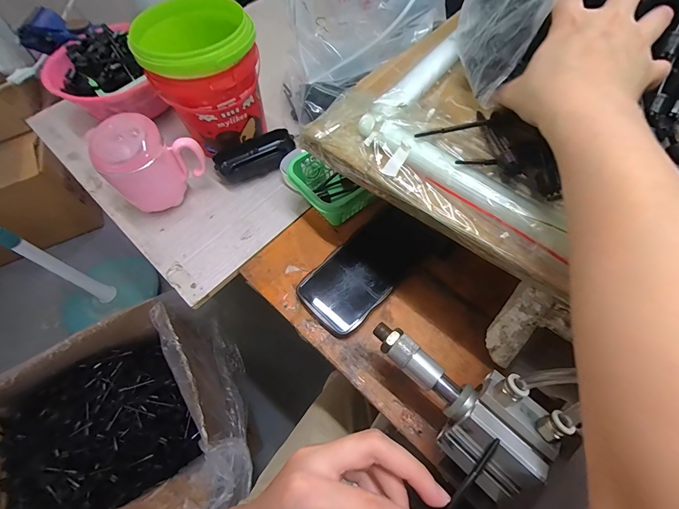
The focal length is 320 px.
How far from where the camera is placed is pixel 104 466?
0.619 metres

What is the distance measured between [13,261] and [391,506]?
1664 mm

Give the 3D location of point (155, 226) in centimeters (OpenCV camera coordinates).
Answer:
(-23.8, -3.7, 41.8)

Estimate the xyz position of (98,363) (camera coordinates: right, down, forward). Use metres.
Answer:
(-0.525, 0.238, 0.706)

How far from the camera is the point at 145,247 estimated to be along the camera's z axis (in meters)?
0.400

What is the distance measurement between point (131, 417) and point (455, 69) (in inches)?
31.95

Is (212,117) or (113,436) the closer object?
(212,117)

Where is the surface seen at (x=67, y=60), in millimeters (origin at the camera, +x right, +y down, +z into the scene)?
(-400, -285, 474)

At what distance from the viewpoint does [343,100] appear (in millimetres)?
306

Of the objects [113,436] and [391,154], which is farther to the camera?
[113,436]

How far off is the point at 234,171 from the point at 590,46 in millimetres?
394

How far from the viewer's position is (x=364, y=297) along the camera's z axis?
34.1 centimetres

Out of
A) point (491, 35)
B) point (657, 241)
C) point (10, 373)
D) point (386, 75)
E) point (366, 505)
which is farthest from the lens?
point (10, 373)

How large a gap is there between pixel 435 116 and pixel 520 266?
15.0 centimetres

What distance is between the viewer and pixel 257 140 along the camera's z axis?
457 mm

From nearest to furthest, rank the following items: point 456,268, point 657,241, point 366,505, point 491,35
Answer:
1. point 657,241
2. point 366,505
3. point 491,35
4. point 456,268

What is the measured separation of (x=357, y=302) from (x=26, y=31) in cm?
71.3

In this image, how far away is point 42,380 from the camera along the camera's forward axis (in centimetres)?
66.5

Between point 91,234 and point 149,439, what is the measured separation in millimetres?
966

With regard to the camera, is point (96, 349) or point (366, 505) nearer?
point (366, 505)

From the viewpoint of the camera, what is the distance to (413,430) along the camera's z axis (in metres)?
0.292

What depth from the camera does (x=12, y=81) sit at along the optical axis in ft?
2.348

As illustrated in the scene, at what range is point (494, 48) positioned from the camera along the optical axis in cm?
25.8
